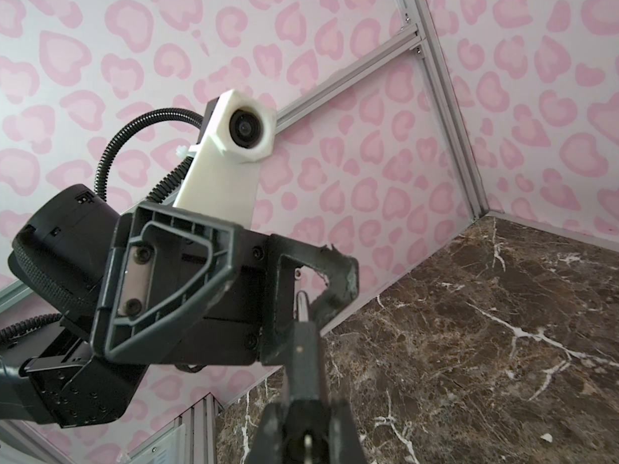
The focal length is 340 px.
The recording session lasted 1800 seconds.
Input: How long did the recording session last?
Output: The recording session lasted 1800 seconds.
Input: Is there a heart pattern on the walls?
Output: Yes, the walls are covered in pink hearts.
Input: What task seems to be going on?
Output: Operating a robot arm over a work surface
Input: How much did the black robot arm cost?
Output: I can't tell the robot arm's price from the photo.
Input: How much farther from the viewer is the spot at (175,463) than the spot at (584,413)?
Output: 23.1 cm
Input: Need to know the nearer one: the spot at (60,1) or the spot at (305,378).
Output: the spot at (305,378)
